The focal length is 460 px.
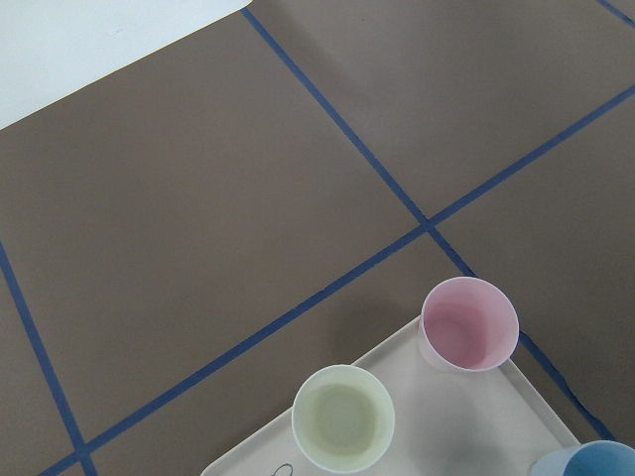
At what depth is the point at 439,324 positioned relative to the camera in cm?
44.6

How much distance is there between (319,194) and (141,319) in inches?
8.96

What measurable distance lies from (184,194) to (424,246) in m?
0.270

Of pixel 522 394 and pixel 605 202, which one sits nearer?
pixel 522 394

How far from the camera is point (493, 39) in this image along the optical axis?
1.933 ft

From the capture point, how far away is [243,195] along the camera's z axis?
515mm

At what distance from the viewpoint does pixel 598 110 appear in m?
0.542

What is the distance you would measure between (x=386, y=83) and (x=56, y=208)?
0.413 m

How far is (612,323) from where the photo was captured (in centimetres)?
44.5

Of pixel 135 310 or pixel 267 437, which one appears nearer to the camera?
pixel 267 437

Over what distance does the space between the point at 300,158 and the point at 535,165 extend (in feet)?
0.866

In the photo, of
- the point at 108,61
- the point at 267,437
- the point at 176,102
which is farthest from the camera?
the point at 108,61

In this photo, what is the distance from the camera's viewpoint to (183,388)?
17.23 inches

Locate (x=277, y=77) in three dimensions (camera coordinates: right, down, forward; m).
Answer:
(-0.051, -0.204, 0.578)

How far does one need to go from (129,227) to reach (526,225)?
427 mm

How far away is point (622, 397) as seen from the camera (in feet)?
1.376

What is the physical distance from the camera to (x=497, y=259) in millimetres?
476

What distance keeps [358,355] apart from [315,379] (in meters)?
0.075

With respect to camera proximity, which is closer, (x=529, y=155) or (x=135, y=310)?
(x=135, y=310)

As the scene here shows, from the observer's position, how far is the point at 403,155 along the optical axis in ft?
1.733

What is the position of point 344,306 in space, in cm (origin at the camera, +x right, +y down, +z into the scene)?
(2.7, 6.6, 46.2)

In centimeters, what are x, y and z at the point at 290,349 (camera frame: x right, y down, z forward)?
(-2.7, 10.6, 44.8)

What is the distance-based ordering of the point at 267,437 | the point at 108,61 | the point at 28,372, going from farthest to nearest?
the point at 108,61 > the point at 28,372 > the point at 267,437
